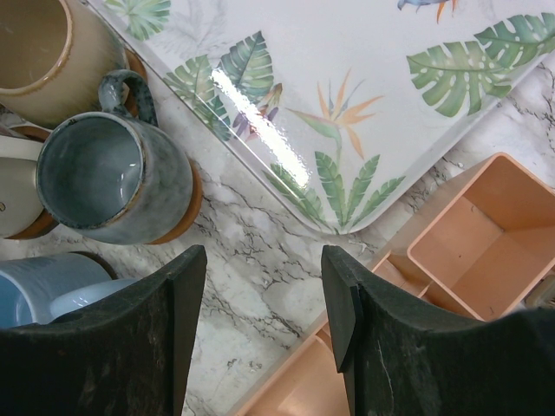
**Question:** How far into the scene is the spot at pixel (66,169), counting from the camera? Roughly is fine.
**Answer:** 25 cm.

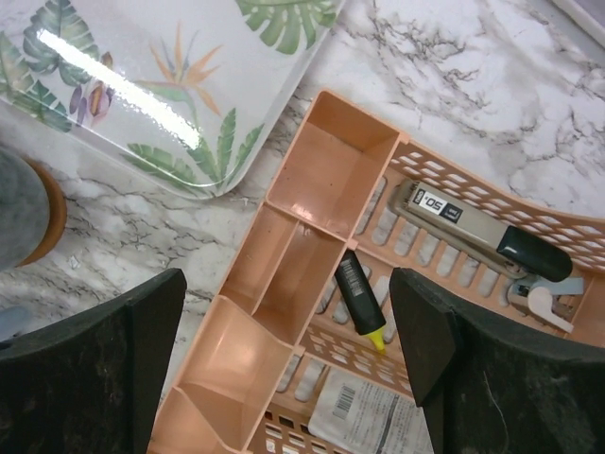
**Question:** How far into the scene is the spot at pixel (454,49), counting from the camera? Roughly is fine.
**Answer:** 34 cm.

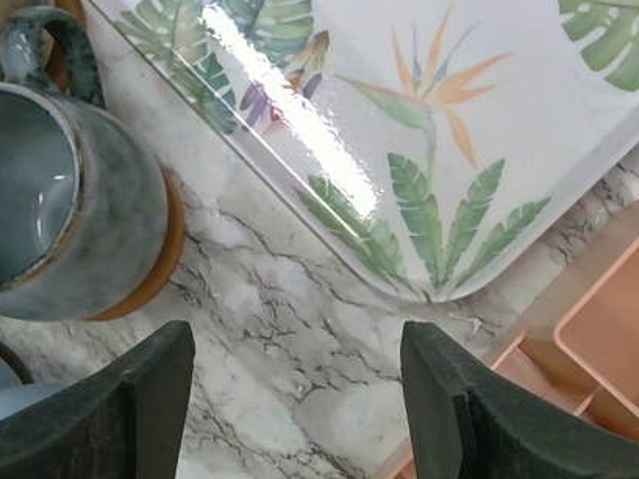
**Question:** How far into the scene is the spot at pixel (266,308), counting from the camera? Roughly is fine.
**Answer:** 30 cm.

